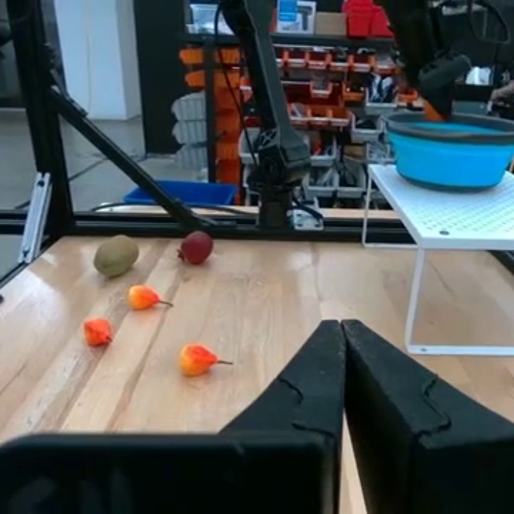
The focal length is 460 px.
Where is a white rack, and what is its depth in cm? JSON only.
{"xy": [509, 216], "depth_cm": 50.6}
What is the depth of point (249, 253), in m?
0.734
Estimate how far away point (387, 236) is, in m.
0.792
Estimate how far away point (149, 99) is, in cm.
377.3
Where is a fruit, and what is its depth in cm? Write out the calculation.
Position in the image: (117, 250)
Edges: (99, 272), (131, 240)
Size in pixels = √((131 − 99)² + (272 − 240)²) = 45 px
Physical size ≈ 6.4 cm
Depth = focal length × physical size ÷ size in pixels = 460 × 6.4 ÷ 45 = 65.4 cm
